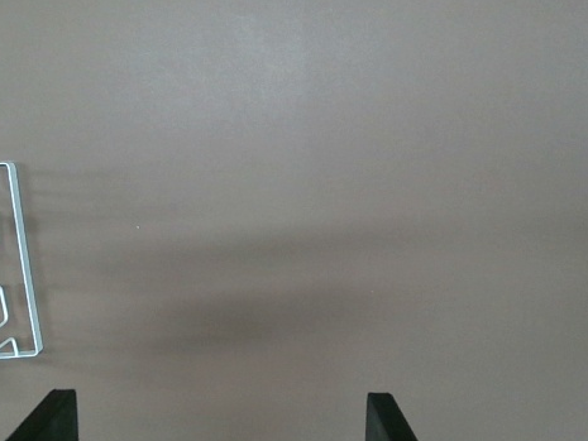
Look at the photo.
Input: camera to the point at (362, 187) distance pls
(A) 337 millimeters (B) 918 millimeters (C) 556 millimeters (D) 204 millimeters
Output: C
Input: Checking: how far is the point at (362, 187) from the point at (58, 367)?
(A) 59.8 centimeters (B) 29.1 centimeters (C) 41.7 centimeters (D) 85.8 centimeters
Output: C
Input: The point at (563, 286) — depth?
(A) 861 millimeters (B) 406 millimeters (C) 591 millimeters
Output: C
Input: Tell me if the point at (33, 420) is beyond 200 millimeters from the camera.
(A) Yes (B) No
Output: B
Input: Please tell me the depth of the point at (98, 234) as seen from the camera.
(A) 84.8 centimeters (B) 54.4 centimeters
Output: B
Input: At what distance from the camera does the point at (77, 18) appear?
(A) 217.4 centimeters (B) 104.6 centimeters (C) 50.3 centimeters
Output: C
